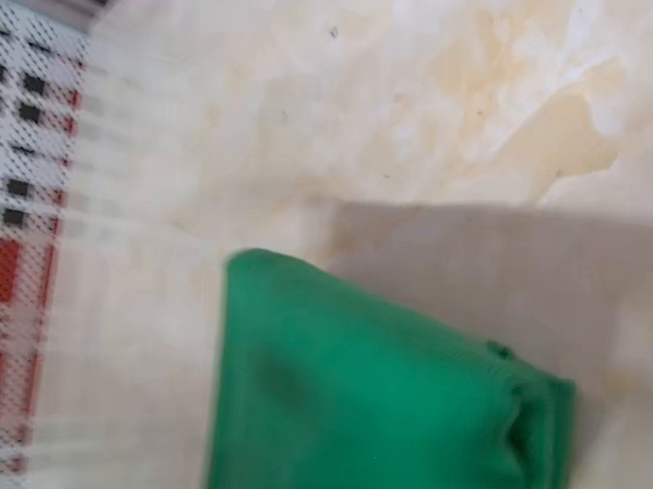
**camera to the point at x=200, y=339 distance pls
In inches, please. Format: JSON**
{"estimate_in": 12.4}

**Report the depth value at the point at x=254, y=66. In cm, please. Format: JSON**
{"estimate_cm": 31.5}

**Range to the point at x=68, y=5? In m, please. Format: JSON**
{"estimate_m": 0.693}

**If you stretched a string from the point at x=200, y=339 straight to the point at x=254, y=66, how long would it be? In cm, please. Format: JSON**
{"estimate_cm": 14.8}

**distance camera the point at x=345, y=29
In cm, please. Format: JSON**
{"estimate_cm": 24.4}

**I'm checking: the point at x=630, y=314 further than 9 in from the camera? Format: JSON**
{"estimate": false}

